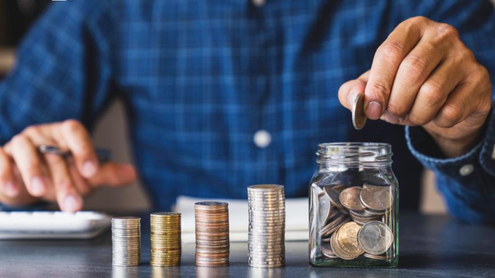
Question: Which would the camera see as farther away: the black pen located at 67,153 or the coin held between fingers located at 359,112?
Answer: black pen

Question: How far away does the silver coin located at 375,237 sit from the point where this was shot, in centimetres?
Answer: 66.0

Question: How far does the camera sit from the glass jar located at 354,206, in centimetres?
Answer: 65.3

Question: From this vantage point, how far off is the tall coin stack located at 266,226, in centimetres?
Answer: 67.1

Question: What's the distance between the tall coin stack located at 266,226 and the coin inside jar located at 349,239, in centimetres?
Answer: 5.9

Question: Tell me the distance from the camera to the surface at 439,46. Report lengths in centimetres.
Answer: 71.2

